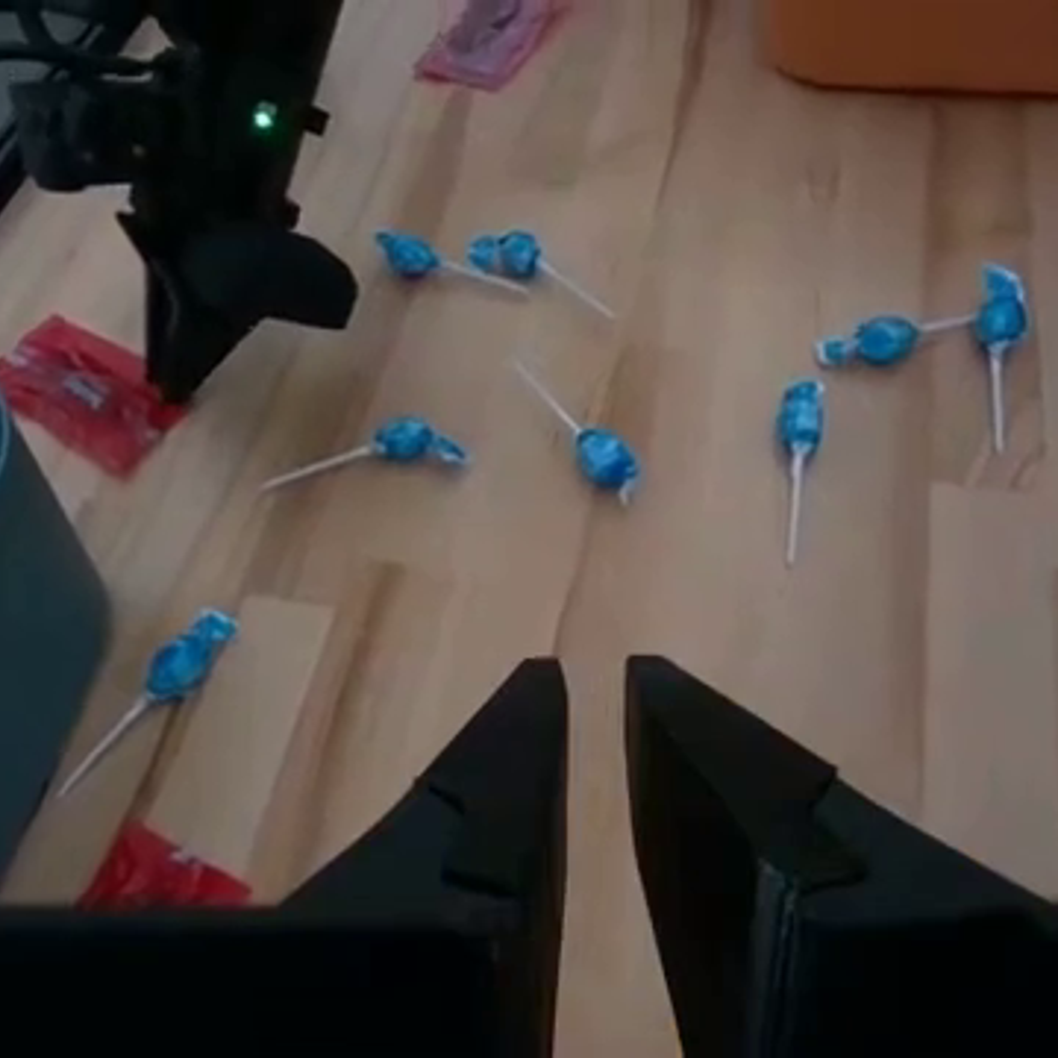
The red packet at (72, 383) measures 2.3 in across.
